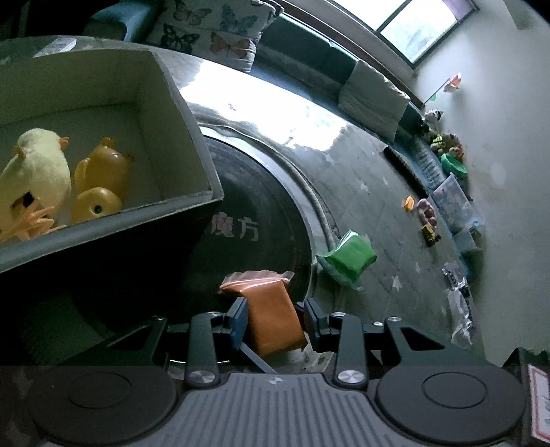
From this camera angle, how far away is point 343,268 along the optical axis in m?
0.235

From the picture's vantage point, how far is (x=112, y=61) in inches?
6.11

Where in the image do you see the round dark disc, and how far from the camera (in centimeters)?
[261,206], 25.6 centimeters

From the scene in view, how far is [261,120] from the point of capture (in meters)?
0.336

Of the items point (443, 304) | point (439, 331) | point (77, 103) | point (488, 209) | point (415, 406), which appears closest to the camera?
point (415, 406)

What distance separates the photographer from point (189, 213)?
0.127m

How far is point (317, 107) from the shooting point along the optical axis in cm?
48.1

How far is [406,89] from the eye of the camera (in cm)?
195.9

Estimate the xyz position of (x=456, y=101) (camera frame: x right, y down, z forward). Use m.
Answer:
(1.680, -1.338, 1.688)

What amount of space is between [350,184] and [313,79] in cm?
157.0

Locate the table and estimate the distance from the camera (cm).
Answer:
(361, 192), 37.9 cm

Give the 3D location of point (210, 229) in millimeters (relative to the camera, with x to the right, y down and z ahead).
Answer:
(-56, -12, 212)

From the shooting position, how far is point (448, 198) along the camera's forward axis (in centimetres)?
158.8

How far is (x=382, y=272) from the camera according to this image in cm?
30.7

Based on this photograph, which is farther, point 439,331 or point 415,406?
point 439,331

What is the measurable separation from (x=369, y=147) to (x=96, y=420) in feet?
1.970

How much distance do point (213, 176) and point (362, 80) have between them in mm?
1901

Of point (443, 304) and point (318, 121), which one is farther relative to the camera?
point (318, 121)

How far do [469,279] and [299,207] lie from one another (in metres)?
1.867
